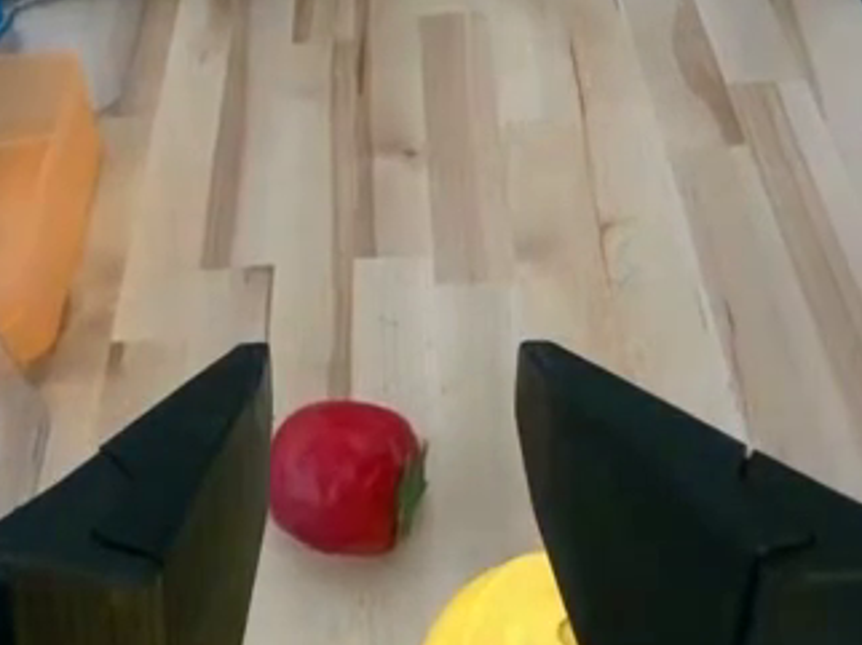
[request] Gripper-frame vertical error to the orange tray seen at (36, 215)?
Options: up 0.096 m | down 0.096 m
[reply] down 0.096 m
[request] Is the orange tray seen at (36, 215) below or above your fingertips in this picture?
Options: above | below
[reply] above
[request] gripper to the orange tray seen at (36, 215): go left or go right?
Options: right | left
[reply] left
